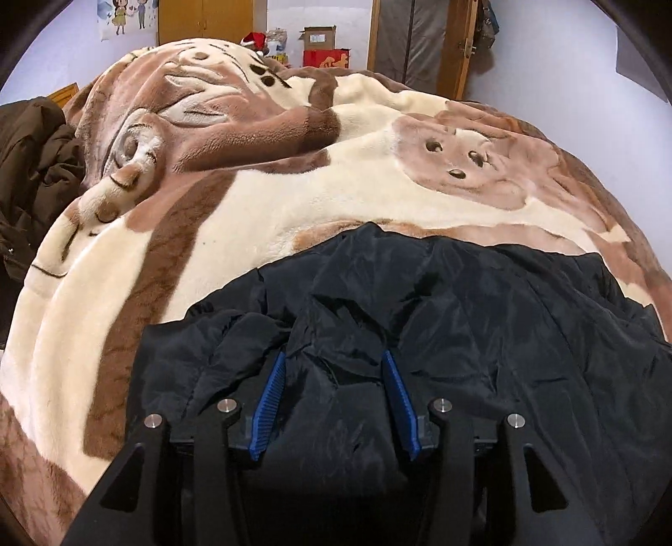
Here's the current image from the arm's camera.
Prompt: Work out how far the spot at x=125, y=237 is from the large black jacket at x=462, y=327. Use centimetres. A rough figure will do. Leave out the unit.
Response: 32

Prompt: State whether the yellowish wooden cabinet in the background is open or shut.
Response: Shut

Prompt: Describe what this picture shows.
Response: A gripper with blue-padded fingers is over a crumpled black garment lying on a brown and cream plush blanket, with a dark brown coat to the left and boxes and wooden furniture in the background.

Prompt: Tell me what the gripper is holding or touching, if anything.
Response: The gripper's fingers appear to be touching the black, shiny-fabric garment, with no clear sign of a firm grip.

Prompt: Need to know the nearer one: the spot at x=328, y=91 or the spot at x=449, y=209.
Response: spot at x=449, y=209

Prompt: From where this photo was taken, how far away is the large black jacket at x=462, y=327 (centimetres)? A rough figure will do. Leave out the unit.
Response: 14

